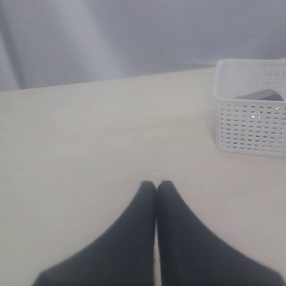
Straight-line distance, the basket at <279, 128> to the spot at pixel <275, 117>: 1.6cm.
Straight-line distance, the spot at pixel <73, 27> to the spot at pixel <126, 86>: 19.2cm.
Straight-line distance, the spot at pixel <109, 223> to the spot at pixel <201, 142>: 19.1cm.
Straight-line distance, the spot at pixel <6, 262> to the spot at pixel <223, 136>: 28.8cm.
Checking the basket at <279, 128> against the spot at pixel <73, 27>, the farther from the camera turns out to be the spot at pixel <73, 27>.
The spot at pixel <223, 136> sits 39.0cm from the camera.
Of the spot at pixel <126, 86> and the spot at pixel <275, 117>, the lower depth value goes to the spot at pixel <275, 117>.
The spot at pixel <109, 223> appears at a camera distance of 33.8cm.
